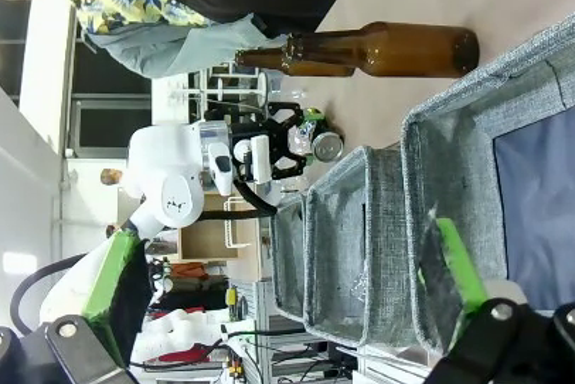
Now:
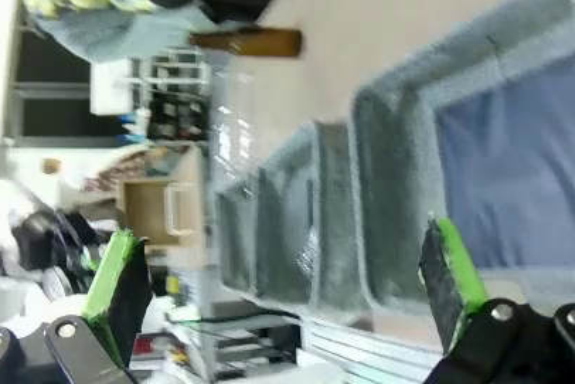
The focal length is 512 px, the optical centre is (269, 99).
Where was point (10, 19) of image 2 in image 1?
[67, 31]
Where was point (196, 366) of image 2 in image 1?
[251, 379]
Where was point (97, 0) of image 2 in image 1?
[148, 15]
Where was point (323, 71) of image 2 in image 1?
[376, 90]
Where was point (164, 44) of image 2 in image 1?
[218, 59]
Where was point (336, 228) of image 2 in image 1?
[388, 261]
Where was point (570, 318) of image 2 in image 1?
on the gripper
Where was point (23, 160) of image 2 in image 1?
[83, 171]
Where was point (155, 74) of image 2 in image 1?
[213, 85]
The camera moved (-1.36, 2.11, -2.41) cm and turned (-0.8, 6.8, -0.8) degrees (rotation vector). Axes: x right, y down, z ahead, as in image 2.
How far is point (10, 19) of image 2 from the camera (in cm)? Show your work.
Same point in image 1: (67, 31)
Lens distortion: too large to triangulate
Estimated depth ~ 501.9 cm
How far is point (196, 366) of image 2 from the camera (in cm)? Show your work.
Same point in image 1: (251, 379)
Lens distortion: too large to triangulate
Estimated depth ~ 225.9 cm
